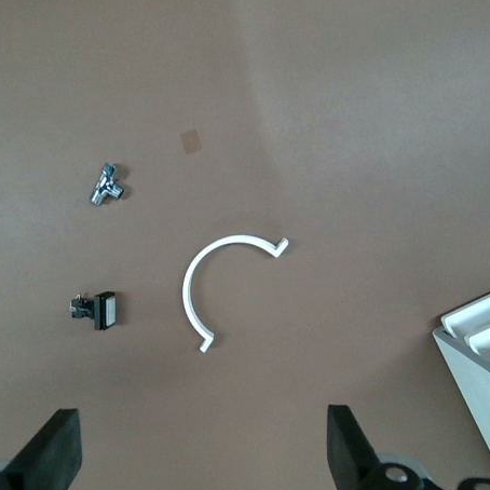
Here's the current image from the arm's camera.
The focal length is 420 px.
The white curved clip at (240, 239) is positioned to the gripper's right.
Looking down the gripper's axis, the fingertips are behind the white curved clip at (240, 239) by 43.0cm.
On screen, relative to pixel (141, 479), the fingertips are higher.
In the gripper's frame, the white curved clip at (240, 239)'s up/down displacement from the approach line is 5.0cm up.
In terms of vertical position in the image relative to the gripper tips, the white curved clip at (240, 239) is further up.
